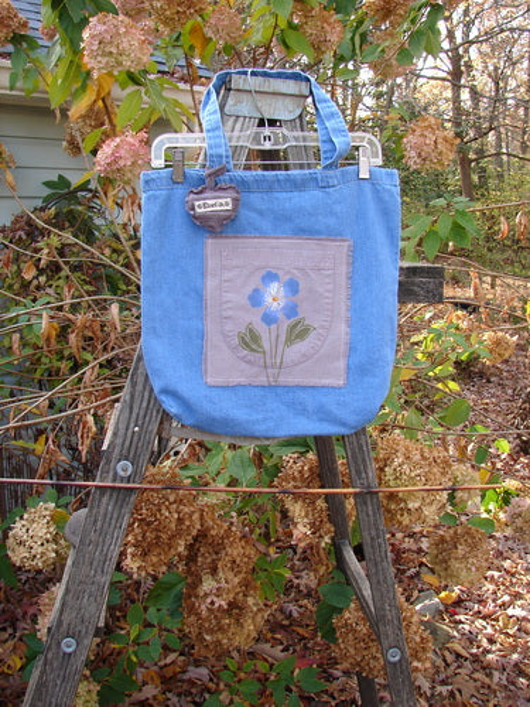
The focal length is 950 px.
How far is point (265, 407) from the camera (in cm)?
144.2
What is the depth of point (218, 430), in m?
1.443
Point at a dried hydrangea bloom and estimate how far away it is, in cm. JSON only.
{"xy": [222, 588], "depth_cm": 159.2}
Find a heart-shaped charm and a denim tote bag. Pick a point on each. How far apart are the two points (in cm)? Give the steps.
Heart-shaped charm: at (214, 201), depth ≈ 137.6 cm
Denim tote bag: at (272, 287), depth ≈ 143.7 cm
Offset across the image ≈ 14.7 cm
Depth offset = 143.7 - 137.6 = 6.1 cm
Total distance = √(offset across the image² + depth offset²) = √(14.7² + 6.1²) = 15.9 cm
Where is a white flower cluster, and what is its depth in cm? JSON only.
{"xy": [37, 540], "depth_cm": 175.8}
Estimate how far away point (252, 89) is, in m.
1.462
